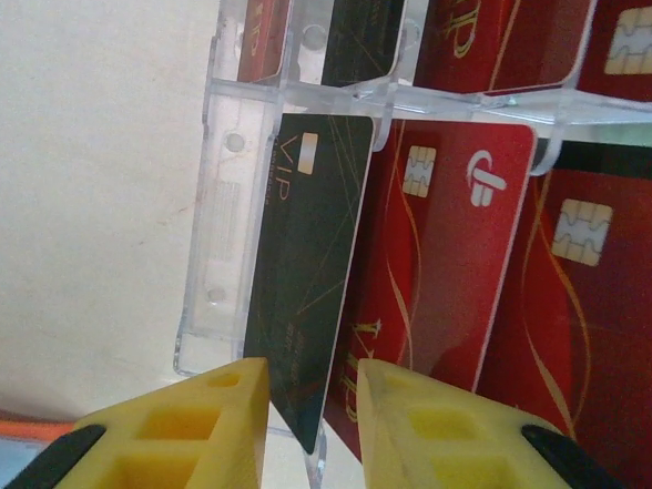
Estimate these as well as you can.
Scanning the photo from the right edge inward, does the black card at (309, 278) show up later than the red card at (454, 278)? Format: JSON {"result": "yes"}
Which side of the black card at (309, 278) needs a block so the red card at (454, 278) can't slide sideways into it, left or right, from the camera's view? Format: JSON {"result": "right"}
